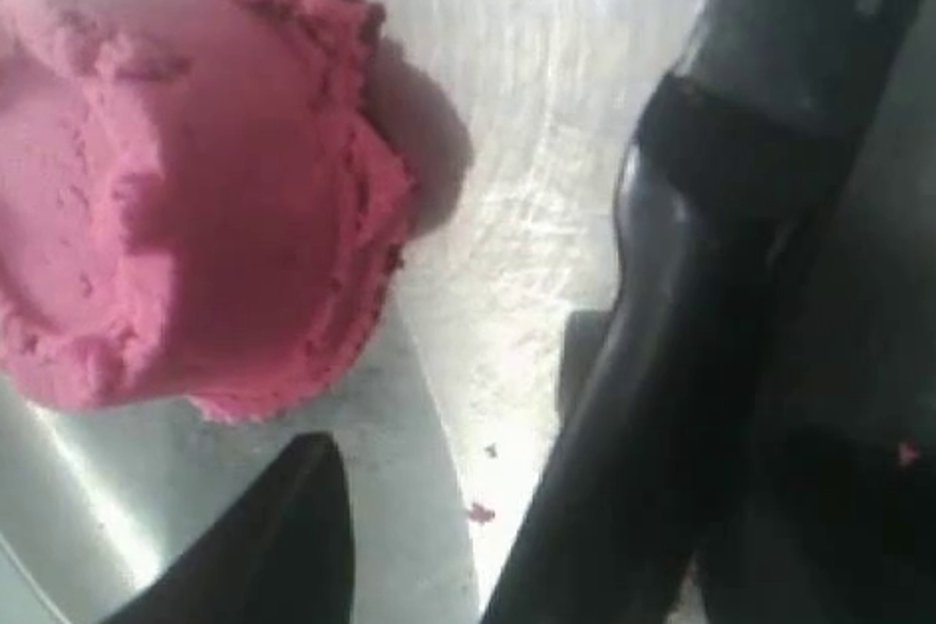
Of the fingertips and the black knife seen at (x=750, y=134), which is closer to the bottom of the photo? the fingertips
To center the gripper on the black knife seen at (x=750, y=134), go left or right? right
